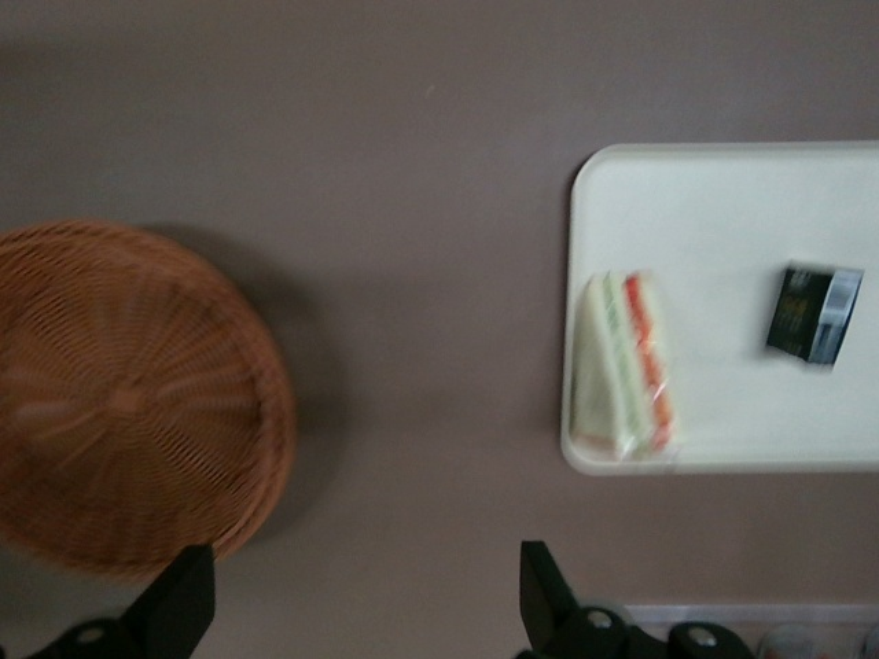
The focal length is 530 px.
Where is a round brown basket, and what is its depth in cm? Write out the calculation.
Position in the image: (147, 398)
Edge pixels: (146, 232), (146, 578)
Span in pixels = 578 - 232 = 346 px
True span ≈ 27.5 cm
Depth = focal length × true span / span in pixels = 530 × 27.5 / 346 = 42.1 cm
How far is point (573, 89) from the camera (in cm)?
40.0
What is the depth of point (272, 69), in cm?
39.8
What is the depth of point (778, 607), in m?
0.488
